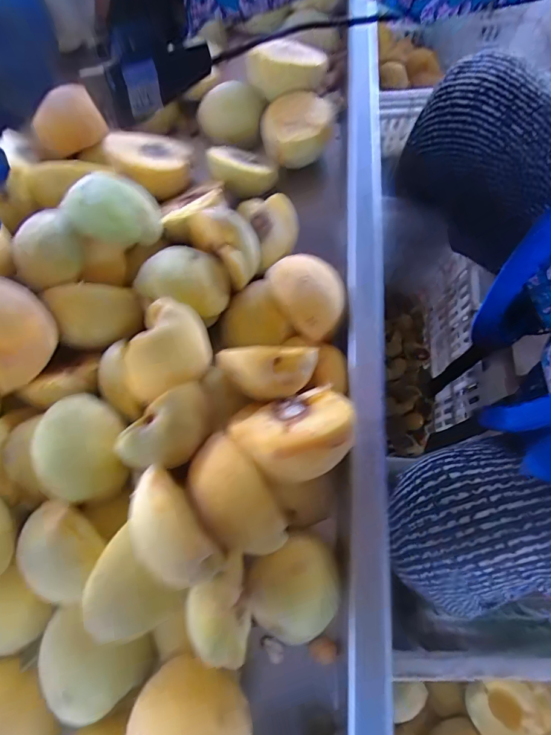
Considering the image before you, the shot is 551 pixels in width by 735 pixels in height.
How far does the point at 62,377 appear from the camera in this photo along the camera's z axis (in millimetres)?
268

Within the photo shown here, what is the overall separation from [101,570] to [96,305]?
170 millimetres

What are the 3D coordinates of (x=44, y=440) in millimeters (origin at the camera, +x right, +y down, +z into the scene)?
(-132, 42, 223)

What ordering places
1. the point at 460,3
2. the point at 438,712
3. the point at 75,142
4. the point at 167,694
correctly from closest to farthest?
the point at 167,694, the point at 460,3, the point at 75,142, the point at 438,712

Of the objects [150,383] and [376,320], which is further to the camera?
[376,320]

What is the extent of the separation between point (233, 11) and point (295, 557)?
31.9 cm

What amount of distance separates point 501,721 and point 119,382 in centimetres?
47.8

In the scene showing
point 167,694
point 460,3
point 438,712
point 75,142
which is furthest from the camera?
point 438,712

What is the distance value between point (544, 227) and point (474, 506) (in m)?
0.169

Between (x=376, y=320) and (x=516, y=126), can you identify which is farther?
(x=516, y=126)

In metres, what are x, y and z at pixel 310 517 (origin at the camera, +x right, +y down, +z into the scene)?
(0.024, 0.103, 0.269)

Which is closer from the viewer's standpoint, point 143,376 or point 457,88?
point 143,376

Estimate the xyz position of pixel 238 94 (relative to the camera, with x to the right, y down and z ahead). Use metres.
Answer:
(-0.035, -0.256, 0.368)

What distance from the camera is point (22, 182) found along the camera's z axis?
300mm

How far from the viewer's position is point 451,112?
0.377 m

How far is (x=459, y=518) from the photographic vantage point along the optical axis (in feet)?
0.837

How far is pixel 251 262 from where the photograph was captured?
0.302 metres

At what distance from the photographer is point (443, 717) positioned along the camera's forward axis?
0.408m

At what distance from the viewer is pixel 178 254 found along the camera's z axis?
11.17 inches

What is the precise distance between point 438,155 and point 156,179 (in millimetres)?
296

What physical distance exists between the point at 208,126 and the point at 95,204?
191 millimetres

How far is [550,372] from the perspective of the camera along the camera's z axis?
0.266 m

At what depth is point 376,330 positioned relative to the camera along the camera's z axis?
0.279 meters
